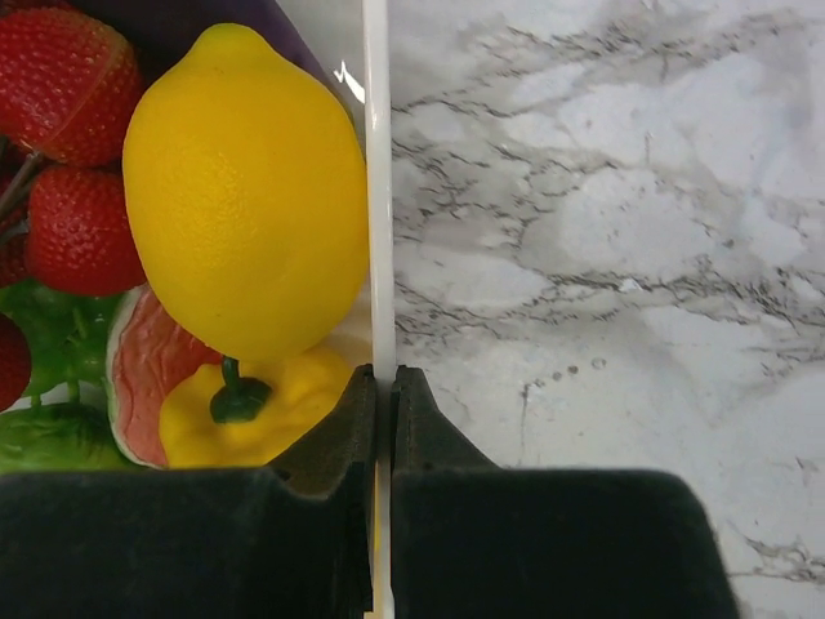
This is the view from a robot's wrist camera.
1. If an ultrasonic sensor beside the lens pinged both, which echo would return first: the round yellow fruit located at [245, 170] or the yellow bell pepper located at [201, 437]?
The round yellow fruit.
2. If this photo were rotated 180 degrees, would the round yellow fruit located at [245, 170] end up left of centre?
No.
